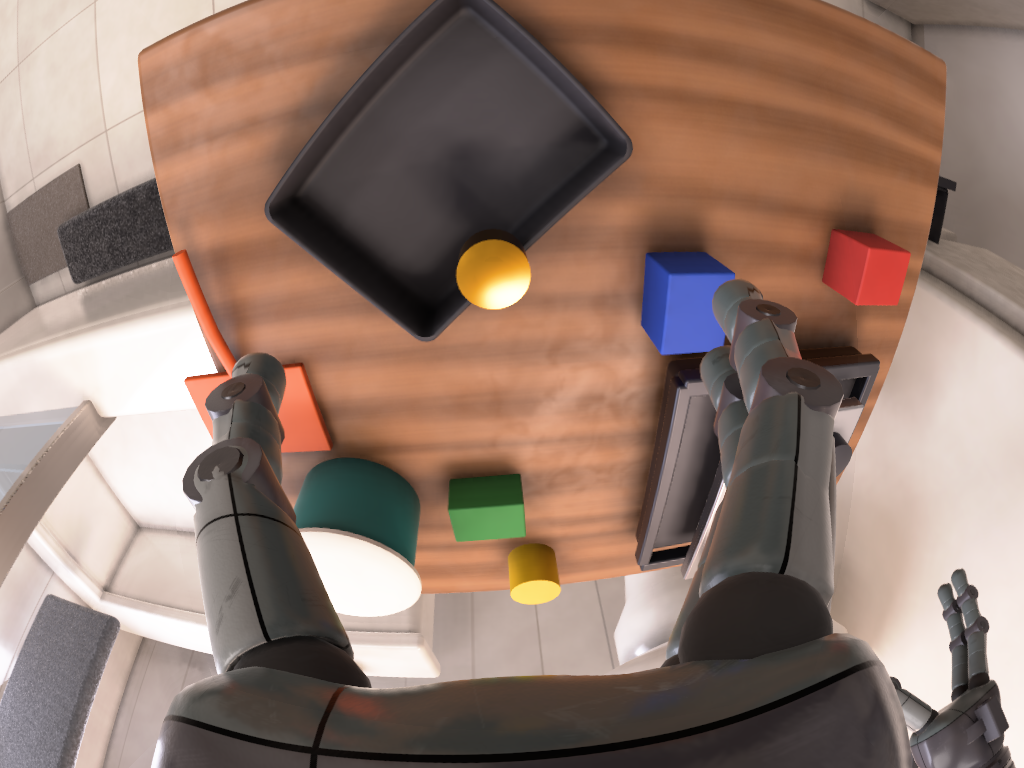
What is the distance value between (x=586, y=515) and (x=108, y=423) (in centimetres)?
84.4

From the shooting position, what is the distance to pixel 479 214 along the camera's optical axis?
10.83 inches

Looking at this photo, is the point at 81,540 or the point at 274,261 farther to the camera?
the point at 81,540

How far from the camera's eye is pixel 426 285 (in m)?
0.300

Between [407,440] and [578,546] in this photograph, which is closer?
[407,440]

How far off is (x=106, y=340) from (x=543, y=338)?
674 millimetres

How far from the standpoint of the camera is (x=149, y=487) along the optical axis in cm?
123.4

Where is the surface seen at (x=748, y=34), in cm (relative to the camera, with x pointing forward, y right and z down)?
(20.6, 16.4, -24.2)

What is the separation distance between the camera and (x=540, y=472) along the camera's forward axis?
413 mm

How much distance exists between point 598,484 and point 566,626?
1348mm

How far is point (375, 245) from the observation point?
0.923ft

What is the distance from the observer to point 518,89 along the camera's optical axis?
0.231 metres

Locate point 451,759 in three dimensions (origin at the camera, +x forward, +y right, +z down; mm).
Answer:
(23, -4, 27)

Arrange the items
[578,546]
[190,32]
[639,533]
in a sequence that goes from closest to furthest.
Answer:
[190,32] → [639,533] → [578,546]

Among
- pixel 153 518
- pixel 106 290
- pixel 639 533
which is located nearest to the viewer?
pixel 639 533

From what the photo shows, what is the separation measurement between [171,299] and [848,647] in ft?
2.829

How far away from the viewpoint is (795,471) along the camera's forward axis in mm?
52

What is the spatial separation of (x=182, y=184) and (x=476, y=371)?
0.278m

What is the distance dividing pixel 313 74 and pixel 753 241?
1.105ft

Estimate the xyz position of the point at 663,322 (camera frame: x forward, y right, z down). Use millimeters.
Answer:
(280, 101, -41)

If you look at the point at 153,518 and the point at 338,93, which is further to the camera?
the point at 153,518

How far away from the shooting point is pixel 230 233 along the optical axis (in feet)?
0.874

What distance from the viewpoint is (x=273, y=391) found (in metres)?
0.114
